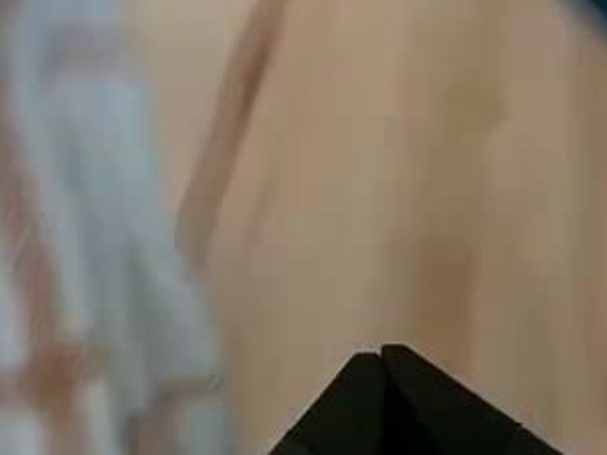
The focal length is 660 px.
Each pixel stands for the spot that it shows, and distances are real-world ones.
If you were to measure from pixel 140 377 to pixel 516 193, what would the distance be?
153 millimetres

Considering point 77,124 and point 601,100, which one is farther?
point 601,100

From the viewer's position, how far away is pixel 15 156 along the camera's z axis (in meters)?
0.129

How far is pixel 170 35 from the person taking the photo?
6.29 inches

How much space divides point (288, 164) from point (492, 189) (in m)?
0.086

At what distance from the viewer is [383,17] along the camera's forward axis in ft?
0.692

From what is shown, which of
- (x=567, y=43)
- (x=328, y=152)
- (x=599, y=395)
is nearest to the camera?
(x=328, y=152)

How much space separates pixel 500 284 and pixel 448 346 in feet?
0.117

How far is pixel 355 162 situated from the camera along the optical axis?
18.5 cm

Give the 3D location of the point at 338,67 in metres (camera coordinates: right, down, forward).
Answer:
(0.010, -0.046, 0.192)

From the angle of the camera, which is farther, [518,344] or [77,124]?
[518,344]

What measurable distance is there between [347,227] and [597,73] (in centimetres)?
18.5

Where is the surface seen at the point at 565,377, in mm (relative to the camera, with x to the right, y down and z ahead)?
(90, 51, 219)

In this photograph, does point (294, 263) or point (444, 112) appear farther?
point (444, 112)

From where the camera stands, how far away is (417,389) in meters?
0.084

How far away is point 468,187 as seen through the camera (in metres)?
0.214

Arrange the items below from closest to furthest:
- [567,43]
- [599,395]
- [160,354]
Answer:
[160,354] → [599,395] → [567,43]

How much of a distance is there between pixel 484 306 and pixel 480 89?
0.264 feet

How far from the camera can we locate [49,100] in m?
0.137

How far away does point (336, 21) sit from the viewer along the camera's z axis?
198mm

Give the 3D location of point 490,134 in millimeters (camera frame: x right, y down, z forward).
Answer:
(66, -33, 230)

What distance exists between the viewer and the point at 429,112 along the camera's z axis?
0.213 meters

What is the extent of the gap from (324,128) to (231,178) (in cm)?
3.6
